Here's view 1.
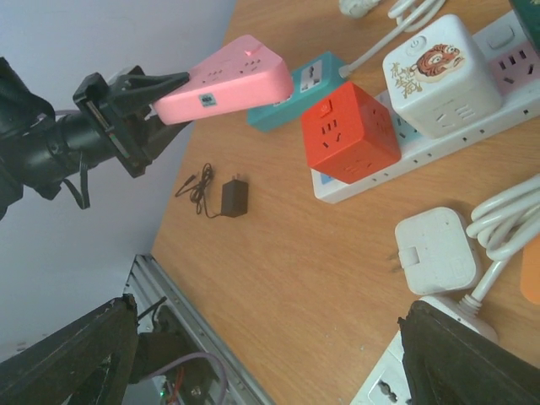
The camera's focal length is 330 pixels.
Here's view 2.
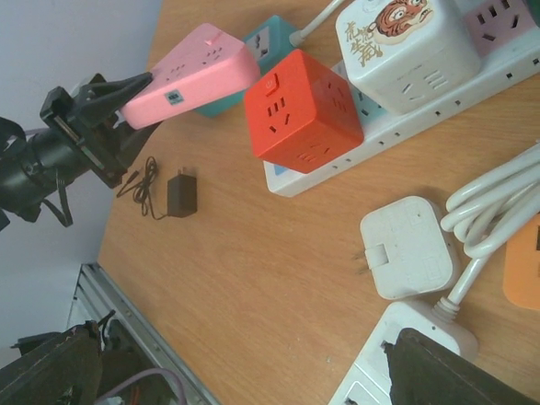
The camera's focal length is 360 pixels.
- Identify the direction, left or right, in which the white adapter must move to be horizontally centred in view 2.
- Left
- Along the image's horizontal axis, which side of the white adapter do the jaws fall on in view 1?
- Left
